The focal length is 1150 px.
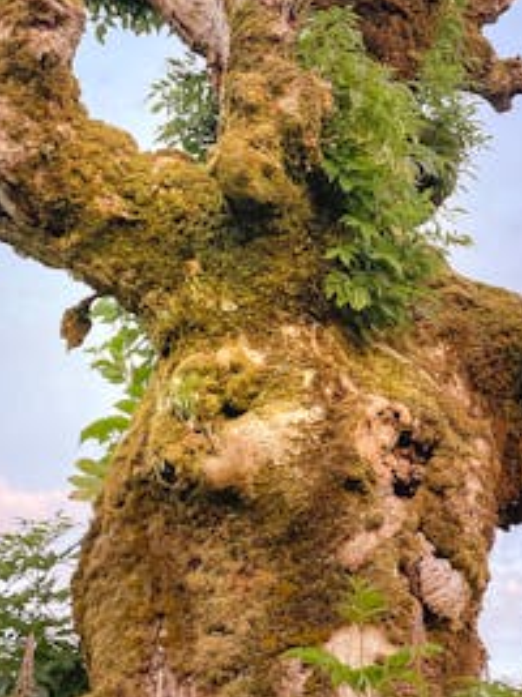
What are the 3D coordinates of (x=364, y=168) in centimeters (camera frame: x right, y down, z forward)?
(65, -114, 723)

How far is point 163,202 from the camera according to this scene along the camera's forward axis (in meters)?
7.24

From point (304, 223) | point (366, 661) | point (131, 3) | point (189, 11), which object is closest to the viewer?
point (366, 661)

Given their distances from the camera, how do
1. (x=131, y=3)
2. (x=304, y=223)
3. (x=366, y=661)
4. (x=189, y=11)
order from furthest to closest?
1. (x=131, y=3)
2. (x=189, y=11)
3. (x=304, y=223)
4. (x=366, y=661)

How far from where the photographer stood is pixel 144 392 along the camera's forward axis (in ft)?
26.0

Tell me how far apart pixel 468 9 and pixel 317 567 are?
280 inches

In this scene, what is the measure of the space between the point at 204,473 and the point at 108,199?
1.96 meters

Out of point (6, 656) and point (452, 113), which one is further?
point (452, 113)

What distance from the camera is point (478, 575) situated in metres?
6.97

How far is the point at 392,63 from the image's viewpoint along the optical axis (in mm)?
9390

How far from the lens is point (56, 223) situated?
24.1 ft

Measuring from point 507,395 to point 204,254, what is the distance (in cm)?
250

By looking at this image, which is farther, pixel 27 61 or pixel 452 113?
pixel 452 113

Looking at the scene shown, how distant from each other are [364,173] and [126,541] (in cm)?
262

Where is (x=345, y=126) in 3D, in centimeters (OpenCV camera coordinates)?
(55, -143, 733)

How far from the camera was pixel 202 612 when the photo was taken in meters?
6.22

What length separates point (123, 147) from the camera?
7.55 m

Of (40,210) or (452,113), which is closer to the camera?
(40,210)

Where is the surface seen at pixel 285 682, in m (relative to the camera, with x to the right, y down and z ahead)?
(0.13, 1.56, 5.85)

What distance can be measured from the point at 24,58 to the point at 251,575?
11.8ft

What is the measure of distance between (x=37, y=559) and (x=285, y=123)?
11.6 feet

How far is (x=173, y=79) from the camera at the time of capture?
1080 cm

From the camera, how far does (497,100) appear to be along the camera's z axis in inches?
451
